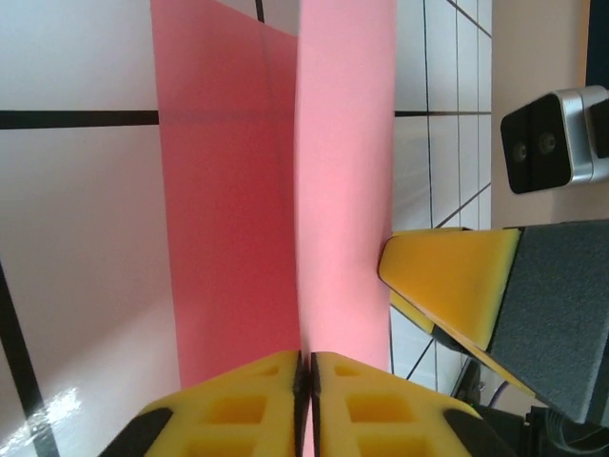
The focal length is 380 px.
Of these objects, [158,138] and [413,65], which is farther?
[413,65]

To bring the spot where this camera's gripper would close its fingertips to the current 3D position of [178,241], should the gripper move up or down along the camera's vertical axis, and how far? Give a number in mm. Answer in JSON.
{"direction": "up", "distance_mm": 31}

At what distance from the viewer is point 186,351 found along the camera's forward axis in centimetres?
12.1

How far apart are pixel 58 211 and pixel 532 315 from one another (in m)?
0.126

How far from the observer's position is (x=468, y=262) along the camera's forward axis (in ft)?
0.365

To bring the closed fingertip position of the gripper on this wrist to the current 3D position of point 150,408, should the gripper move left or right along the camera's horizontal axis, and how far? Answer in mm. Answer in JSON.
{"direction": "left", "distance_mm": 27}

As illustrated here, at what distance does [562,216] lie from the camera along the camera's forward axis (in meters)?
0.576

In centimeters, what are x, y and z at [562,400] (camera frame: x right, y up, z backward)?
(7.1, -4.6, -10.1)

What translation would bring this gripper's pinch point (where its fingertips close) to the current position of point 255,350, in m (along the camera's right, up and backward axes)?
(-0.020, -0.013, -0.055)

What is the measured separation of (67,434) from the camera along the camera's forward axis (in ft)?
0.305

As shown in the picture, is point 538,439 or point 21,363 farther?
point 538,439

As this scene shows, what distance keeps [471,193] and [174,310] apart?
420 millimetres

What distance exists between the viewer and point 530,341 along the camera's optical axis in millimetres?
104

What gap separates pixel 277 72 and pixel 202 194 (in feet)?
0.206

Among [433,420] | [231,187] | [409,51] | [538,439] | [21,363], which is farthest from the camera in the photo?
[538,439]

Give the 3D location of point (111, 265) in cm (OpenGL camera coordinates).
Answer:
(-5.1, -0.9, -10.0)

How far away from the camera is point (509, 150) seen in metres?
0.188

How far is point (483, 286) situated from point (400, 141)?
17.3 centimetres

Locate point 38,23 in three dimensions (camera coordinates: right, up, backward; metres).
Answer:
(-0.059, 0.047, -0.084)

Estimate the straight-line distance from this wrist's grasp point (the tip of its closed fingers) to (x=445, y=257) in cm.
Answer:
5.5

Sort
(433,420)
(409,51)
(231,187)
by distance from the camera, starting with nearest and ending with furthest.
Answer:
1. (433,420)
2. (231,187)
3. (409,51)

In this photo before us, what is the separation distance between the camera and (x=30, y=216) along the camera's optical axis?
0.278ft

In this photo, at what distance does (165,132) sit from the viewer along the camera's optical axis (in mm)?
111

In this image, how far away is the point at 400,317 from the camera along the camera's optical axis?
27.6 centimetres

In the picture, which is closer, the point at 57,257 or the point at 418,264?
the point at 57,257

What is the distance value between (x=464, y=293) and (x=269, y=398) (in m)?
0.069

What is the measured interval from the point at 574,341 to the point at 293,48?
0.145 meters
